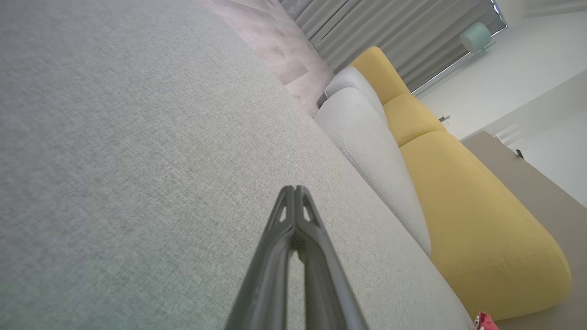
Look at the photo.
how far is the spot at (381, 88) from the spot at (212, 57) in real life
In inches, please.
around 105.8 inches

Depth of the spot at (246, 172) from the viewer in inches?
around 7.9 inches

How far away does the spot at (384, 66) sit from the point where this was shot in inches?
around 97.8 inches

Camera distance of the spot at (381, 88) in inches?
around 100.8 inches

From where this photo was taken, how far away is the spot at (432, 252) in inches?
around 32.5 inches

